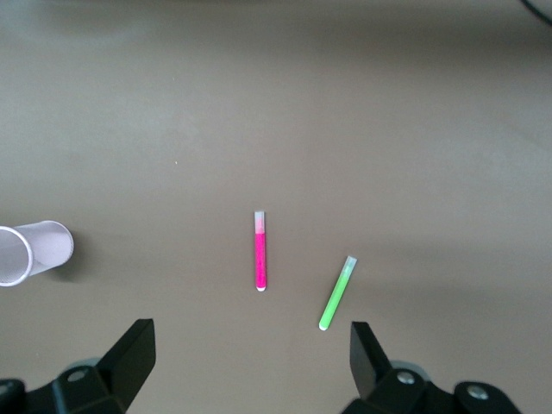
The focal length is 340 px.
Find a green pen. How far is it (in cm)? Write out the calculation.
Position in the image: (343, 278)
Edges: (321, 329), (352, 257)
Span in the image = sqrt((352 - 321)**2 + (329 - 257)**2) = 78 px
Physical span ~ 13.2 cm
Distance = focal length * physical span / span in the image = 340 * 13.2 / 78 = 57.5 cm
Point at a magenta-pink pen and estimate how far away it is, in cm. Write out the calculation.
Position in the image: (260, 215)
Edges: (259, 211), (261, 291)
Span in the image = sqrt((261 - 259)**2 + (291 - 211)**2) = 80 px
Physical span ~ 13.2 cm
Distance = focal length * physical span / span in the image = 340 * 13.2 / 80 = 56.1 cm
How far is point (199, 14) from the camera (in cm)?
53.1
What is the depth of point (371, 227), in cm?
54.3
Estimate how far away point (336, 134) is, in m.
0.533
